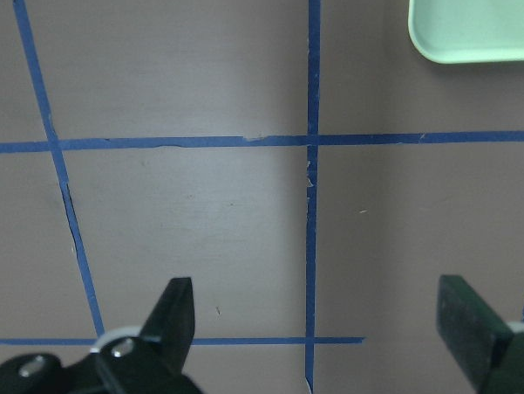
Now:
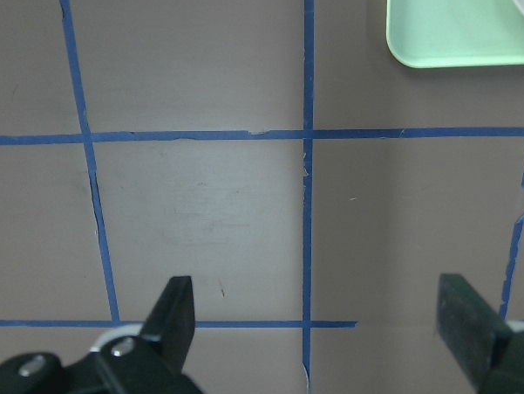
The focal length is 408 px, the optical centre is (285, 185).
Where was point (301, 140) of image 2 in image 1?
[304, 146]
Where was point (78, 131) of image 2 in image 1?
[44, 138]
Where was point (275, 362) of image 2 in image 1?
[276, 378]
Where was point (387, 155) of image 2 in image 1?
[404, 164]
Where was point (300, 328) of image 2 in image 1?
[302, 345]
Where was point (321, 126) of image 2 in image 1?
[328, 131]
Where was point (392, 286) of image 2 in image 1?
[404, 301]
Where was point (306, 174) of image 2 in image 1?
[310, 184]
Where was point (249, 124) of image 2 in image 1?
[244, 129]
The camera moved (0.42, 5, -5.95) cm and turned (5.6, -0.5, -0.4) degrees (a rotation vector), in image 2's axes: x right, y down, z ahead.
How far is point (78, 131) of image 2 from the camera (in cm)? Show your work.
In image 1: (44, 138)
Lens distortion: small
With the camera's turn undone = (44, 138) rotated by (-5.6, 0.5, 0.4) degrees = (51, 177)
Shift in y = 177 - 131 = 46 px
Pixels from centre = 177 - 185 = -8 px
Depth = (focal length * move down - pixels from centre * move ahead) / shift = (408 * 5 - (-8) * (-5.95)) / 46 = (2040 - 47.6) / 46 = 1992.4 / 46 = 43.3 cm
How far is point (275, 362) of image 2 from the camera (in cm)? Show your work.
In image 1: (276, 378)
Lens distortion: small
With the camera's turn undone = (276, 378) rotated by (-5.6, 0.5, 0.4) degrees = (278, 429)
Shift in y = 429 - 362 = 67 px
Pixels from centre = 429 - 185 = 244 px
Depth = (focal length * move down - pixels from centre * move ahead) / shift = (408 * 5 - 244 * (-5.95)) / 67 = (2040 - (-1451.8)) / 67 = 3491.8 / 67 = 52.1 cm
